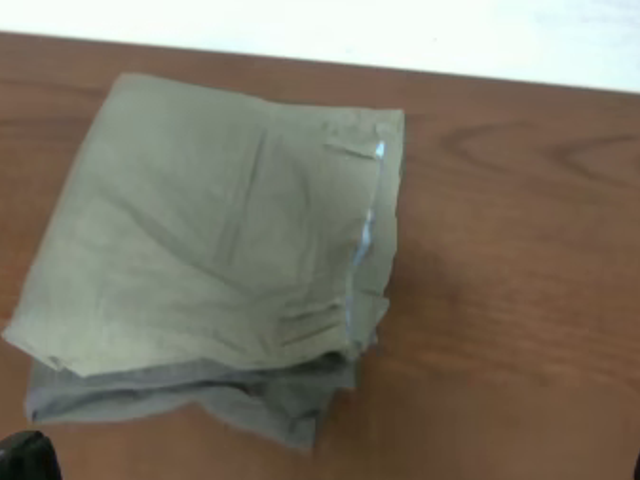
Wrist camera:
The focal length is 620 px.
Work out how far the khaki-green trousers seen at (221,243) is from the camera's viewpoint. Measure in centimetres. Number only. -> 50.8
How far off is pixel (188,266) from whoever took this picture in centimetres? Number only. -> 48.0
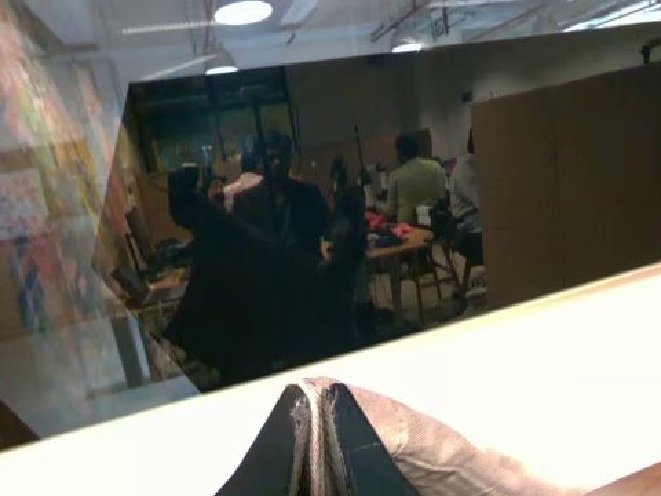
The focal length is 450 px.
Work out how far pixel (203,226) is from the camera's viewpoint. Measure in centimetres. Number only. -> 58.7
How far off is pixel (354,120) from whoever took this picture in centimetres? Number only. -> 63.5
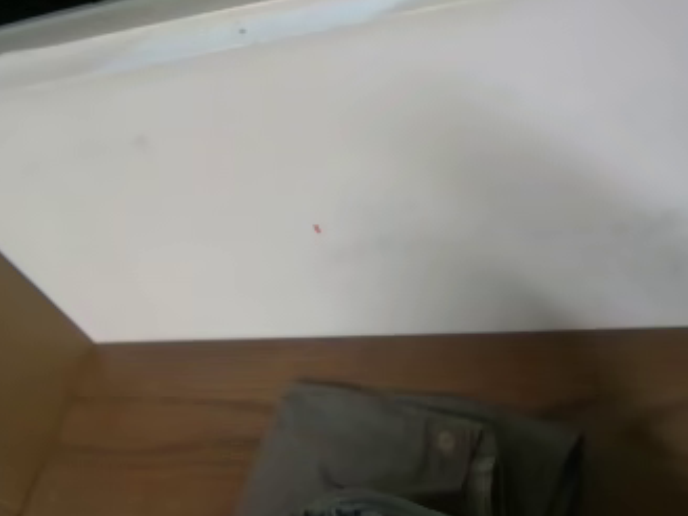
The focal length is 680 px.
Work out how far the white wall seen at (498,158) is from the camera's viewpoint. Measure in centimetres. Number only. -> 50.8
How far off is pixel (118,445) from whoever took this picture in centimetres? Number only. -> 72.0
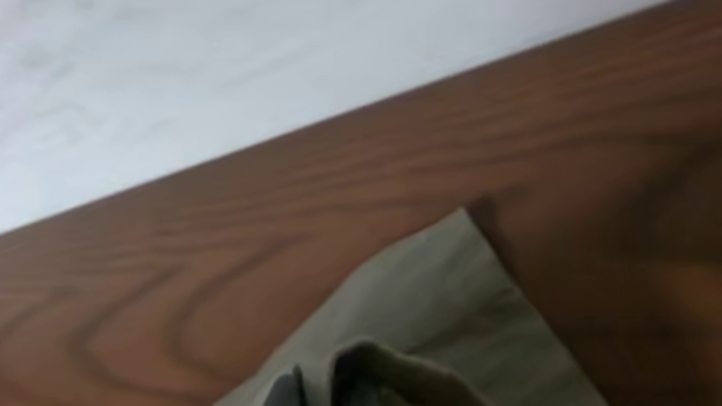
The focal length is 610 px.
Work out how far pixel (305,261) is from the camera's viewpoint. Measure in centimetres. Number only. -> 30.0
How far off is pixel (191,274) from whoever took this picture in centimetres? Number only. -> 34.3
